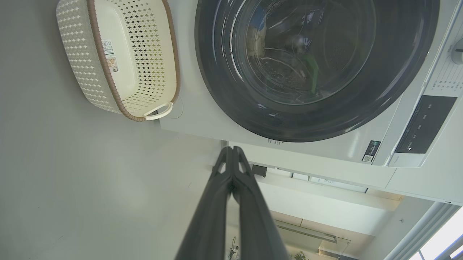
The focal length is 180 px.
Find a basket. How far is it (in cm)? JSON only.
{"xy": [118, 35], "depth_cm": 47.1}
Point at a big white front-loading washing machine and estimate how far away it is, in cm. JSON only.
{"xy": [322, 78], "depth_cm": 43.8}
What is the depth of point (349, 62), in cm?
40.2
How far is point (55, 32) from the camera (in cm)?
33.3
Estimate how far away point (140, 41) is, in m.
0.498
